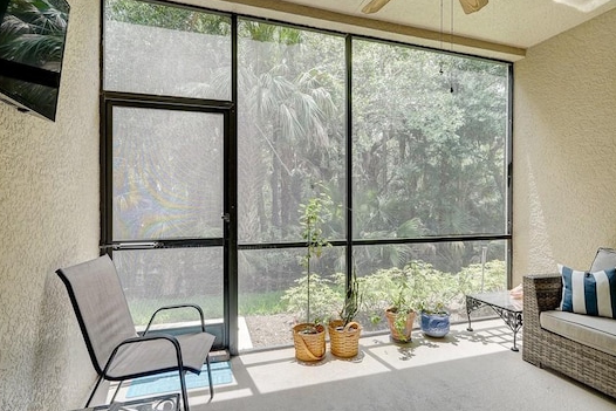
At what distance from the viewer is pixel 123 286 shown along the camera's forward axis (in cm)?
287

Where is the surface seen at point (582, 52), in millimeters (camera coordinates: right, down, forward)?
(2634, -1471, 3358)

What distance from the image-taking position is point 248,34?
10.3 ft

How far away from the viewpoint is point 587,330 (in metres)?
2.46

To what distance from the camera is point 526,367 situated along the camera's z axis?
285cm

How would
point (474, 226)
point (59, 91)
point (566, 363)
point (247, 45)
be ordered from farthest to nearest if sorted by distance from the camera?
point (474, 226), point (247, 45), point (566, 363), point (59, 91)

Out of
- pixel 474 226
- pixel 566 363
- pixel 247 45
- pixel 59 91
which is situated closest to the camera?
pixel 59 91

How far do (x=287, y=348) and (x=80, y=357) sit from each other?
1607mm

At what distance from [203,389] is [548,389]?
2438mm

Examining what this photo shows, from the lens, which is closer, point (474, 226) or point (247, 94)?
point (247, 94)

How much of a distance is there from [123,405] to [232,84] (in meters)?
2.42

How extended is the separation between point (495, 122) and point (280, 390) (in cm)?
367

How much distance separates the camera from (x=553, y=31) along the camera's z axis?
3515 mm

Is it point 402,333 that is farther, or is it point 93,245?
point 402,333

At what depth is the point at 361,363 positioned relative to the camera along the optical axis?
2933 mm

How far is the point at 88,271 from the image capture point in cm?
209

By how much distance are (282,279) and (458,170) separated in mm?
2283

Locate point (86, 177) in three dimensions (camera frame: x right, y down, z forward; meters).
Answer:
(-1.51, -0.19, 2.45)

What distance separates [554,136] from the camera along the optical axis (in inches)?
144

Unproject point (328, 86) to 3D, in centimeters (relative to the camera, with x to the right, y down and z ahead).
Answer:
(20, -115, 341)

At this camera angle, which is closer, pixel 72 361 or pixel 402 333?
pixel 72 361

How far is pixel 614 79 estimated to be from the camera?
3107 mm

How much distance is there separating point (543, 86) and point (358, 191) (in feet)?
7.63
